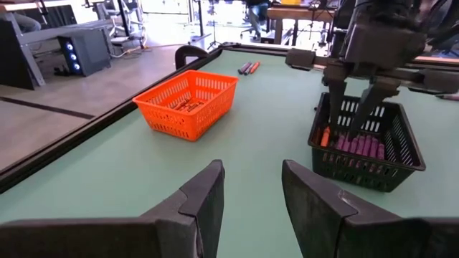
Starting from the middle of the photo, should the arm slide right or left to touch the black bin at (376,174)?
right
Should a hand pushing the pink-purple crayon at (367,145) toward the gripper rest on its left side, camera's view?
no
